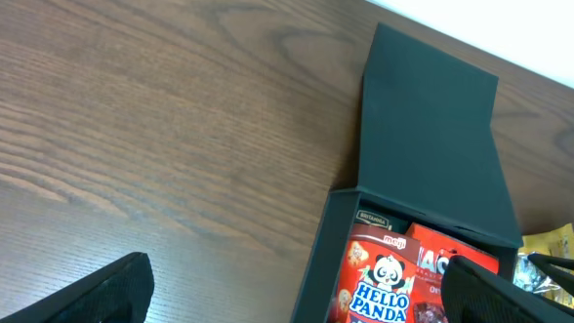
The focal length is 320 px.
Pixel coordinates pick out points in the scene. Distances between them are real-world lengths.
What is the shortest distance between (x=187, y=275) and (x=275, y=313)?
0.345 ft

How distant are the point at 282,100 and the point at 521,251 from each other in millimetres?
366

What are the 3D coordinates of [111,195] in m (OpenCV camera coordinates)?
(-0.183, 0.036, 0.335)

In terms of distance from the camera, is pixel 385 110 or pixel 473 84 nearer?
pixel 385 110

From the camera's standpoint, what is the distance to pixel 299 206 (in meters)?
0.373

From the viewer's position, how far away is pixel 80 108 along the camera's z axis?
1.112 feet

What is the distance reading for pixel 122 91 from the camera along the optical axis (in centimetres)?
35.0

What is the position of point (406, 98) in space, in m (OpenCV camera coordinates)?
(0.155, -0.082, 0.405)

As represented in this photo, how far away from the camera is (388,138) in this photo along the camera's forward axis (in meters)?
0.353

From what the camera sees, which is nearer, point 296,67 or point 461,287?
point 461,287

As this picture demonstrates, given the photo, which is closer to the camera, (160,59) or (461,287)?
(461,287)

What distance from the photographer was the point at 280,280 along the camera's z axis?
358 mm

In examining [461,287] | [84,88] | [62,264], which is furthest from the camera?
[84,88]

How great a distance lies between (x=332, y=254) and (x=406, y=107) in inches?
8.20

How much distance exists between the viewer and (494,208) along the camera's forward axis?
0.348 meters

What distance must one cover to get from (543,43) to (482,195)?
0.258 m

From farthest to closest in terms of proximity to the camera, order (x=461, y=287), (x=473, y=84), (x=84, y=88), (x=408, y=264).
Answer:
(x=473, y=84) → (x=84, y=88) → (x=408, y=264) → (x=461, y=287)

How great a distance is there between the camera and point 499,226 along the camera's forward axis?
0.334 metres

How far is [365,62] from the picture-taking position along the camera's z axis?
41.3cm

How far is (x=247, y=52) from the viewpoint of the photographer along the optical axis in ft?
1.257

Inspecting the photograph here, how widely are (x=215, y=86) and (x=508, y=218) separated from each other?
0.365 meters

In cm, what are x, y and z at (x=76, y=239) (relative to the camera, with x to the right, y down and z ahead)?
(-21.2, 7.9, 32.3)

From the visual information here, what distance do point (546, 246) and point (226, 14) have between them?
509 millimetres
